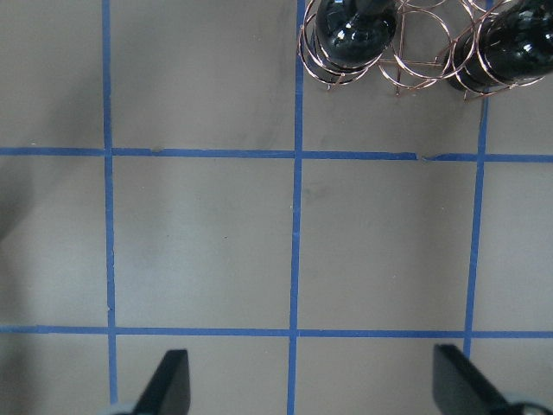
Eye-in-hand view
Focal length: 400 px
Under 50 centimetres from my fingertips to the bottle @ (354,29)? Yes.
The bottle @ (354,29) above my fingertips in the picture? Yes.
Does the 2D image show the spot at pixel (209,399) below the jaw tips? Yes.
